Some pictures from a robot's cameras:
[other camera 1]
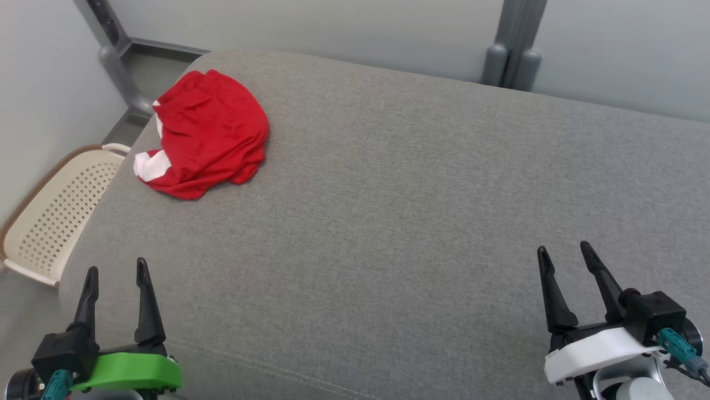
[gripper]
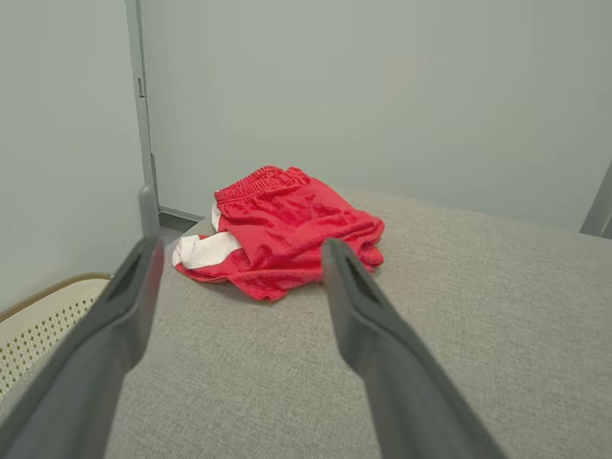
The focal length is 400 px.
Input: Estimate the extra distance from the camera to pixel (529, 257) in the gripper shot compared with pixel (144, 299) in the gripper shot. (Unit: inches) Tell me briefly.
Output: About 14.0 inches further away.
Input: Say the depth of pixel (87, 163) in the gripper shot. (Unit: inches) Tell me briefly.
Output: Around 25.3 inches.
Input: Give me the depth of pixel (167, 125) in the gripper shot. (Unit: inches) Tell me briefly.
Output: I'd say 38.0 inches.
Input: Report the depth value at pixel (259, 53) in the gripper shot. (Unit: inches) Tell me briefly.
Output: The camera is 32.4 inches from pixel (259, 53) in the gripper shot.
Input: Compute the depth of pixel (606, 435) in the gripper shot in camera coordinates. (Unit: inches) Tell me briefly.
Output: Estimated at 10.3 inches.
